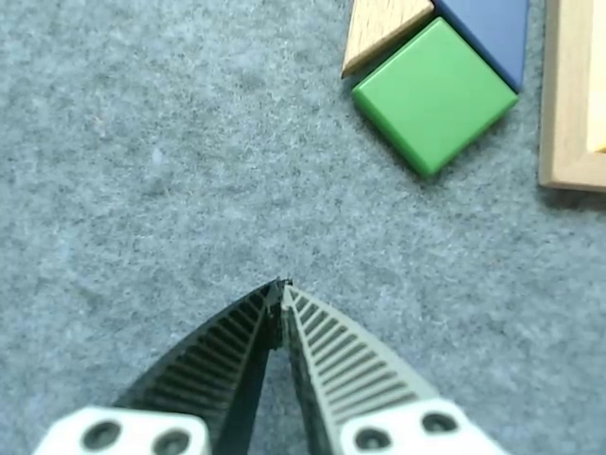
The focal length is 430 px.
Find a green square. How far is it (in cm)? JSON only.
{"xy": [434, 97], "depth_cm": 12.7}
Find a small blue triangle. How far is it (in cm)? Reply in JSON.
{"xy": [493, 26], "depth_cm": 12.7}
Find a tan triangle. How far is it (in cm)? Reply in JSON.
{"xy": [380, 21], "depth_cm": 12.9}
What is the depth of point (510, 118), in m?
0.134
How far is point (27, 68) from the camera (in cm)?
14.4
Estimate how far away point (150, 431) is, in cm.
7.1
